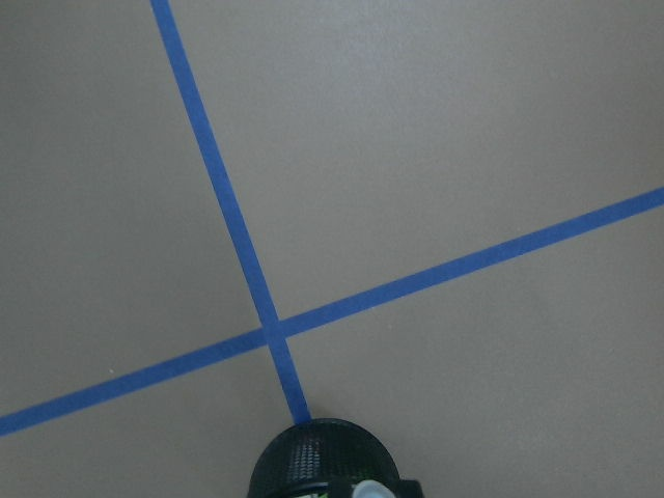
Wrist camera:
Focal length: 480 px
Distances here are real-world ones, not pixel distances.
pixel x=68, y=142–pixel x=490, y=228 distance:
244 millimeters
pixel x=113, y=209–pixel x=409, y=204 distance:
166 millimeters
pixel x=491, y=482–pixel x=477, y=272 distance:
116 millimeters
camera depth of pixel x=491, y=482:
262 millimeters
pixel x=490, y=228 observed depth:
274 millimeters
sensor-to-pixel x=592, y=138 distance:
281 millimeters
